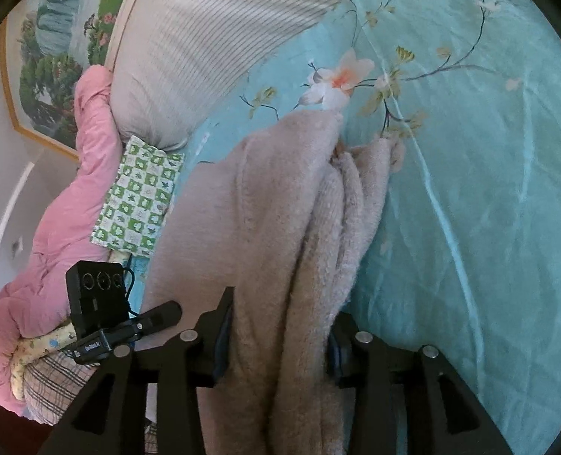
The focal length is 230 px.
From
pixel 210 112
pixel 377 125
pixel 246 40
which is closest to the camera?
pixel 377 125

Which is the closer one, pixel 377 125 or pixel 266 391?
pixel 266 391

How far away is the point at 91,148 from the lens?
49.6 centimetres

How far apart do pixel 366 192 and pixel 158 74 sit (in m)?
0.581

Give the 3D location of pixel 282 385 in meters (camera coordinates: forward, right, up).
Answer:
(0.074, 0.001, -0.061)

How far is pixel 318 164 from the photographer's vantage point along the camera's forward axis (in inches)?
4.10

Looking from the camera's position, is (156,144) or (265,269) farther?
(156,144)

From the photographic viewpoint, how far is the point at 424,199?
95mm

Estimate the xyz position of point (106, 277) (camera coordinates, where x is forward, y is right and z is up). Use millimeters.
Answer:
(177, -174, -48)

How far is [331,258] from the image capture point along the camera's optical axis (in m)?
0.086

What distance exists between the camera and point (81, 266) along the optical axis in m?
0.150

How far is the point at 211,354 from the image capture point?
7.2cm

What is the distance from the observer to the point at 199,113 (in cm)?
54.4

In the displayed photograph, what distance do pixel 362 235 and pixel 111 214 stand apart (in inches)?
27.35

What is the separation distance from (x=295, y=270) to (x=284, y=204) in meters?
0.032

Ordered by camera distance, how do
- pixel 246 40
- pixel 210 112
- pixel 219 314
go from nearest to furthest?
pixel 219 314 < pixel 246 40 < pixel 210 112

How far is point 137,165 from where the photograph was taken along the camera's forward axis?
588 millimetres

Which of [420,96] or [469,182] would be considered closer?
[469,182]

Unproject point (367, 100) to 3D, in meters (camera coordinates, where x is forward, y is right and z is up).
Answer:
(0.168, 0.076, 0.112)

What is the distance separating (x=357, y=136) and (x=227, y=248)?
0.128 metres

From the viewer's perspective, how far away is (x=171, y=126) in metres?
0.588

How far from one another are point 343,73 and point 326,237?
226 mm

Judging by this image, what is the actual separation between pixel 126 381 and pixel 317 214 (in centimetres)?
9.5
